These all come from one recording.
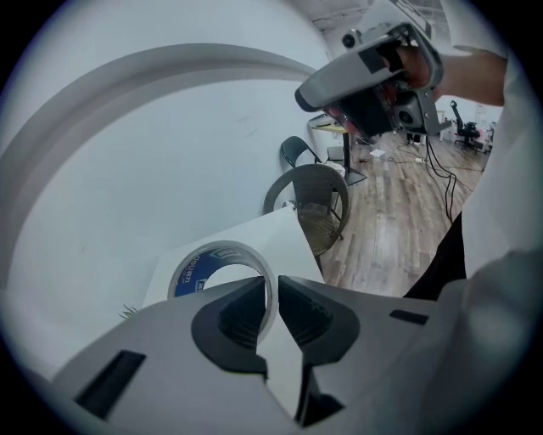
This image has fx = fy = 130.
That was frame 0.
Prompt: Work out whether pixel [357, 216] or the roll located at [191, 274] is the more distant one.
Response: I'd go with pixel [357, 216].

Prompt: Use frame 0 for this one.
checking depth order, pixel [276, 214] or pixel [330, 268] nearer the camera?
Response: Pixel [276, 214].

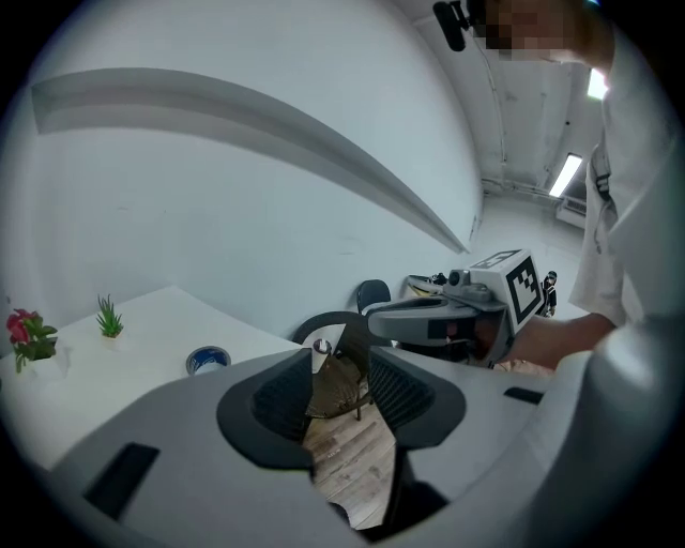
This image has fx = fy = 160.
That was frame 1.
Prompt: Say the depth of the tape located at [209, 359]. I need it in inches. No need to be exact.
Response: It's roughly 11 in from the lens.

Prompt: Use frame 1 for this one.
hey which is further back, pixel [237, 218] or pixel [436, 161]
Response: Looks like pixel [436, 161].

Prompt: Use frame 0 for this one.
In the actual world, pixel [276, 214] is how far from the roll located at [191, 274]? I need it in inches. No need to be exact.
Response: Best guess: 12 in.

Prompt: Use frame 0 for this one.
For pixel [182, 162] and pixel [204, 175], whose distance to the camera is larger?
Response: Pixel [204, 175] lies farther out.

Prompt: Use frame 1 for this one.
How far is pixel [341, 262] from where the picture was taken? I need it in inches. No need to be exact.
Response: Roughly 37 in.

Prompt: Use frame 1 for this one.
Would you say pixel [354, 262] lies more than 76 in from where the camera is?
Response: no

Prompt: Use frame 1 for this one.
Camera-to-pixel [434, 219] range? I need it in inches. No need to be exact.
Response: 57 in, roughly.

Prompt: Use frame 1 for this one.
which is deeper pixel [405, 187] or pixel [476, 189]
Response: Pixel [476, 189], I'd say.

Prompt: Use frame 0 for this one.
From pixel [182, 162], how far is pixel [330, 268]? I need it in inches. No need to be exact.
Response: About 44 in, straight-line.

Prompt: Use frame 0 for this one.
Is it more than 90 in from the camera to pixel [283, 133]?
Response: no

